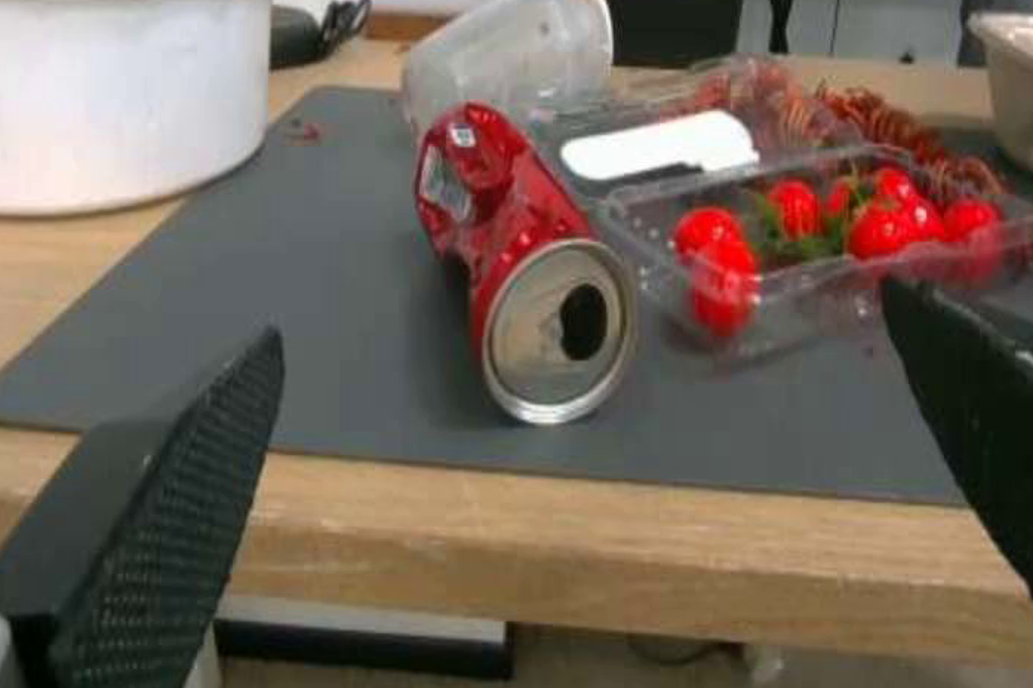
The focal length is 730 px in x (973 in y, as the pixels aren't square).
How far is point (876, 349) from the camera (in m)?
0.298
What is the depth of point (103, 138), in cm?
35.9
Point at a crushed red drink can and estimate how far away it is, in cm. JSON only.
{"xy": [549, 288], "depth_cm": 23.3}
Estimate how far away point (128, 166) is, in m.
0.371
